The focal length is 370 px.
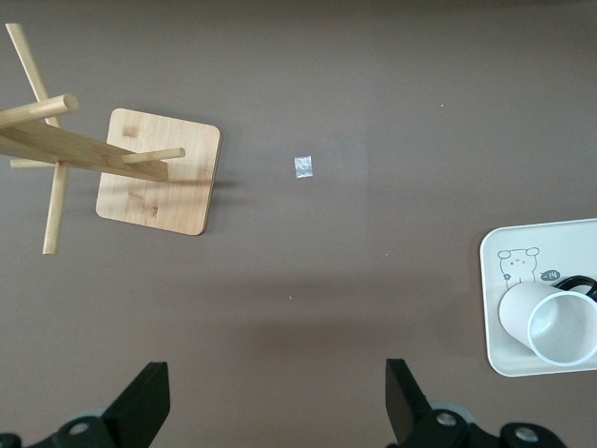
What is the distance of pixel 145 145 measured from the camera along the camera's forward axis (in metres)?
0.527

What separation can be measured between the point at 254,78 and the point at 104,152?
9.95 inches

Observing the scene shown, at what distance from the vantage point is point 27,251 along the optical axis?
54.8 cm

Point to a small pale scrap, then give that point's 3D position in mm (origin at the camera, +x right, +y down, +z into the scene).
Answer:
(303, 167), at (8, -80, 530)

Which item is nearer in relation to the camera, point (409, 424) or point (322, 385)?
point (409, 424)

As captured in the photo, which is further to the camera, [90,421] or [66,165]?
[66,165]

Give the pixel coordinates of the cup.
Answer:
(555,321)

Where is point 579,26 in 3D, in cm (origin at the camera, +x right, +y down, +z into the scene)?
(39.1, -27.5, 51.0)

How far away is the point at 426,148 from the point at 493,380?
1.164 ft

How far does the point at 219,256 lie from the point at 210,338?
4.83 inches

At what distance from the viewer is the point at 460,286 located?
0.529 meters

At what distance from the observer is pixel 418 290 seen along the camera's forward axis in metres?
0.531

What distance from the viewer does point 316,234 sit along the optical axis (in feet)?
1.748

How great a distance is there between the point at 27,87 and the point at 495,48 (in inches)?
26.56

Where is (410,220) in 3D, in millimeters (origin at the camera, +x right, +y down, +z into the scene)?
(161, -5, 528)

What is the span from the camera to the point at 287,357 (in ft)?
1.775

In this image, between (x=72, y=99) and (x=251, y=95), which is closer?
(x=72, y=99)

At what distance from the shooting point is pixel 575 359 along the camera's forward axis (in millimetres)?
447

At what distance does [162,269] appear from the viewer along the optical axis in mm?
542
